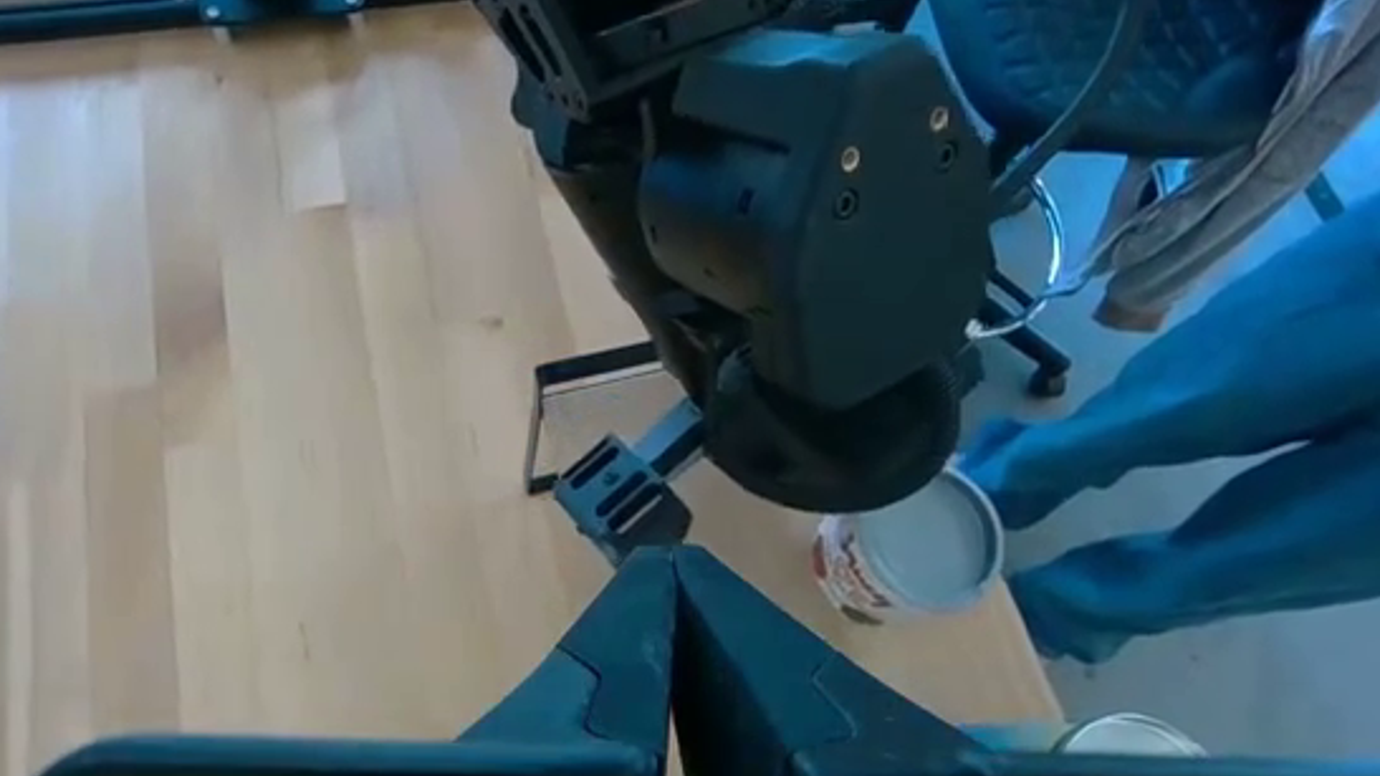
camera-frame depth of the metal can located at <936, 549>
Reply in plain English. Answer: 13.7 inches.
